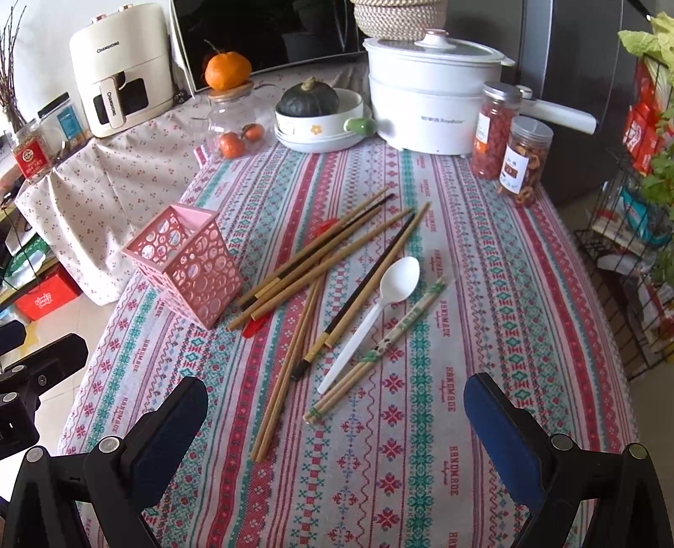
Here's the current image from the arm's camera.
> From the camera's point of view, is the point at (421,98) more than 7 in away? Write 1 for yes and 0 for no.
1
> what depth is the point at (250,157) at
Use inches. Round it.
About 20 in from the camera.
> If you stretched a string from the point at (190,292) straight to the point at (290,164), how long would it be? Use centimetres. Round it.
About 31 cm apart.
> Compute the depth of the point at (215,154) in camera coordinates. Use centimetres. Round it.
About 54 cm.
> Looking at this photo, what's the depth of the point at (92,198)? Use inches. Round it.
About 22 in.
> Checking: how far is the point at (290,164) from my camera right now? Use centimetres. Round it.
It's about 48 cm away.
